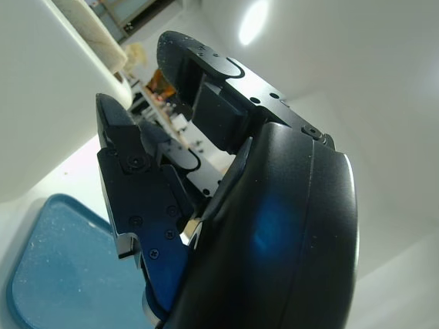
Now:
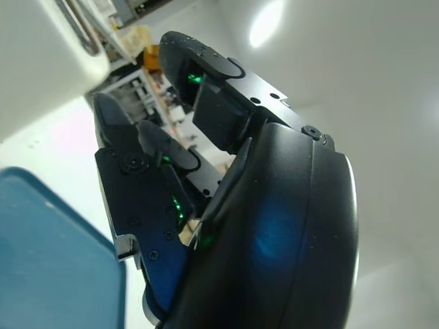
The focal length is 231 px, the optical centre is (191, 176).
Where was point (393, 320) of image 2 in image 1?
[428, 299]
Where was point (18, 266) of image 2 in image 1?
[78, 284]
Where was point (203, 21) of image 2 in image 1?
[191, 29]
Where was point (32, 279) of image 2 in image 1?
[91, 294]
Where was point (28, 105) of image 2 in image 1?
[78, 136]
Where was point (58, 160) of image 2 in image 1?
[90, 182]
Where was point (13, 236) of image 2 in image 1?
[68, 257]
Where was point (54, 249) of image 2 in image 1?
[103, 265]
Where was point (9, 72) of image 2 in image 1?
[62, 109]
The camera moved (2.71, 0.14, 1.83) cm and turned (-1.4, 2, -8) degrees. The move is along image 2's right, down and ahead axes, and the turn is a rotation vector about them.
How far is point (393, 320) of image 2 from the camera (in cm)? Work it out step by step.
Match in image 1: (428, 299)
Lens distortion: too large to triangulate
Depth by eye ≈ 317.9 cm
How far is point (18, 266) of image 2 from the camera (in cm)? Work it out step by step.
Match in image 1: (78, 284)
Lens distortion: small
Corrected for the turn = (78, 284) rotated by (1.4, -2, 8) degrees = (55, 262)
Shift in x = 55 − 18 = 37 px
Pixels from centre = 55 − 191 = -136 px
Depth = (focal length × move right − pixels from centre × move ahead) ÷ shift = (231 × 2.71 − (-136) × 1.83) ÷ 37 = (626.01 − (-248.88)) ÷ 37 = 874.89 ÷ 37 = 23.6 cm
